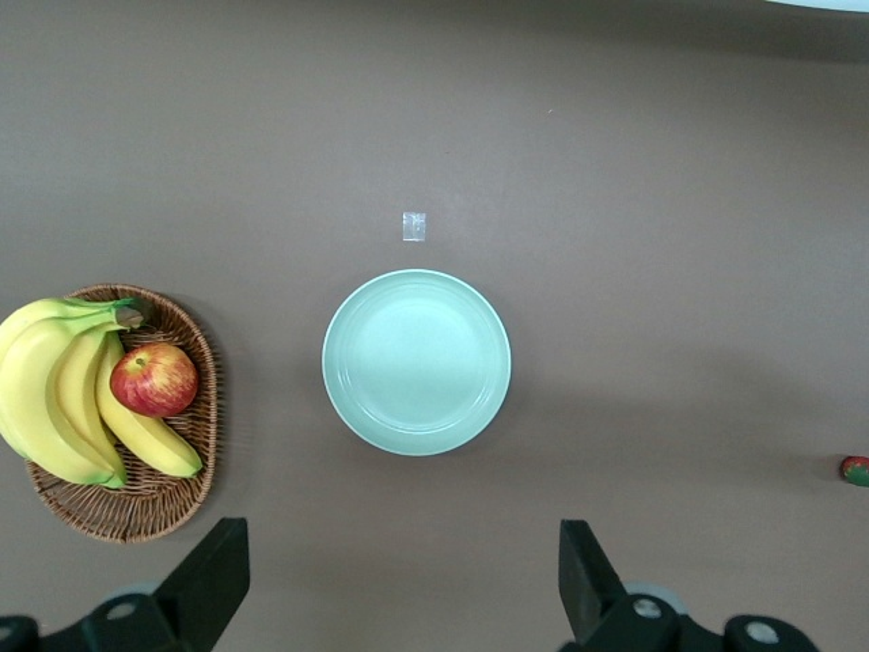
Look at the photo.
Straight-line range from the fingertips to the pale mint-green plate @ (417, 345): 407 mm.
